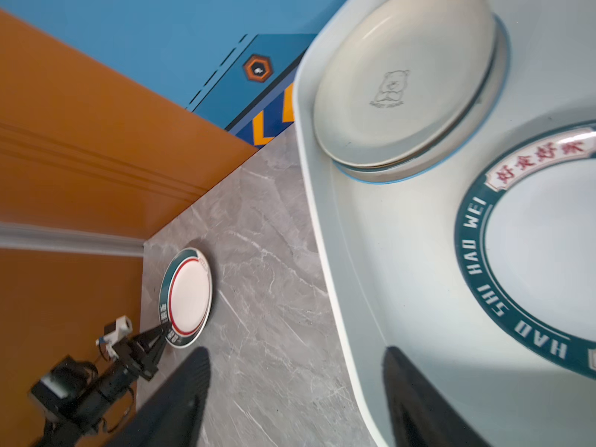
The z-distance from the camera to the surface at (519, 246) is 23.7 centimetres.
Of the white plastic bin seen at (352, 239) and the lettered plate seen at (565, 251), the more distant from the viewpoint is the white plastic bin.
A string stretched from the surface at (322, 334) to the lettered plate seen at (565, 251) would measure 27.1 centimetres.
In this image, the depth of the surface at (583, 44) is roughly 22.9 centimetres.
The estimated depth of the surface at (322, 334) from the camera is 35.9 centimetres.
